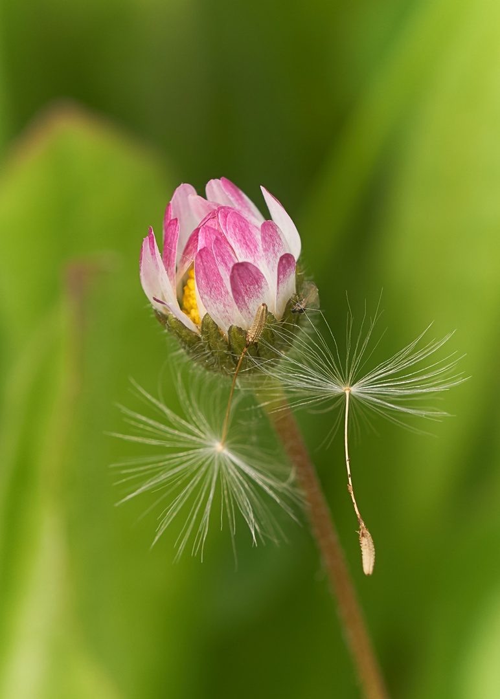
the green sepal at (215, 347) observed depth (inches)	2.8
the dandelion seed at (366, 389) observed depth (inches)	3.3
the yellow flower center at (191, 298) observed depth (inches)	3.0
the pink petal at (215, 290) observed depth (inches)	2.8
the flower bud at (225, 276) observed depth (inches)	2.8
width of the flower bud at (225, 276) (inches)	0.4
